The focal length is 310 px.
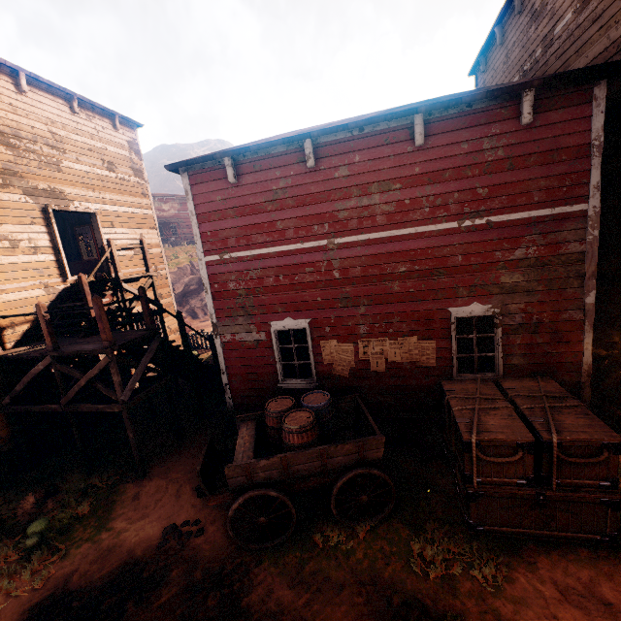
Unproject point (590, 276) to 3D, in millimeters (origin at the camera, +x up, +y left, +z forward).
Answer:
(639, -5195, 5762)

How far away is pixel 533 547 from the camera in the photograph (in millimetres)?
4801

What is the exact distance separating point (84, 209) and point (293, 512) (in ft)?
38.0

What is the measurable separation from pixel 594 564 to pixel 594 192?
588 centimetres

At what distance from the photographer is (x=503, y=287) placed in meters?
6.15

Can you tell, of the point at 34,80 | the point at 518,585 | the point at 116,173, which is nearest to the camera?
the point at 518,585

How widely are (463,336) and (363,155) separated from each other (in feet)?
13.9

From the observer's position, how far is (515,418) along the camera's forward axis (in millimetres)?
5102

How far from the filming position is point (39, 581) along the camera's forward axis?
5281 millimetres

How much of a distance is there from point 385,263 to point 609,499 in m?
5.08

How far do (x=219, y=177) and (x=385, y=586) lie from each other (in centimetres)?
804

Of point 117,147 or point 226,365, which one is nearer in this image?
point 226,365

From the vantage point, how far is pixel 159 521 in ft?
20.5

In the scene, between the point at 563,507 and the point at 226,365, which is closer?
the point at 563,507

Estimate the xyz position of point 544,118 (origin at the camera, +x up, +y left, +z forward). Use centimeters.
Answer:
(333, -408, 540)

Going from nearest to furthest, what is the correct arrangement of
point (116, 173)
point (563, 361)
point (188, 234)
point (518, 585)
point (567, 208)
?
point (518, 585) < point (567, 208) < point (563, 361) < point (116, 173) < point (188, 234)

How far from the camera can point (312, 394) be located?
21.2ft

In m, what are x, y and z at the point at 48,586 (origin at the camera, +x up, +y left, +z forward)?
(-4.65, 4.42, 5.23)

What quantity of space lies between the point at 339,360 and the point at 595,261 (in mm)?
5237

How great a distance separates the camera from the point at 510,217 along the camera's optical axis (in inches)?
230

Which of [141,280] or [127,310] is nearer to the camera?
[127,310]

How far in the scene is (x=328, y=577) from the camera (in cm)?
477

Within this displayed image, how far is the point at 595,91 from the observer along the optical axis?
5.16 metres
